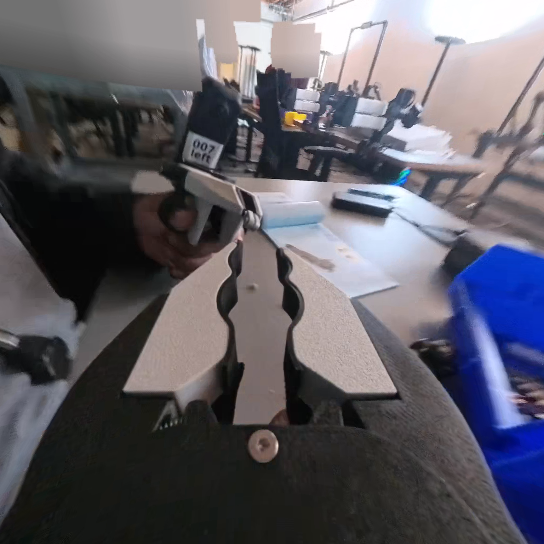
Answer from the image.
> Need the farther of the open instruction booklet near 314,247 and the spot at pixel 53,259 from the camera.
The open instruction booklet near 314,247
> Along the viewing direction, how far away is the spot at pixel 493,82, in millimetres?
Approx. 3302 millimetres
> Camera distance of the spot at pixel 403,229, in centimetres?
Approx. 55.1 centimetres
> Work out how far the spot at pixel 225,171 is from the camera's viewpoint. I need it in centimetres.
Approx. 340.2 centimetres
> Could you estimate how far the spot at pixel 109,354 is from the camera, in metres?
Approx. 0.071 metres
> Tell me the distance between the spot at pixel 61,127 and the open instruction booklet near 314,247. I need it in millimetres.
Approx. 2388 millimetres
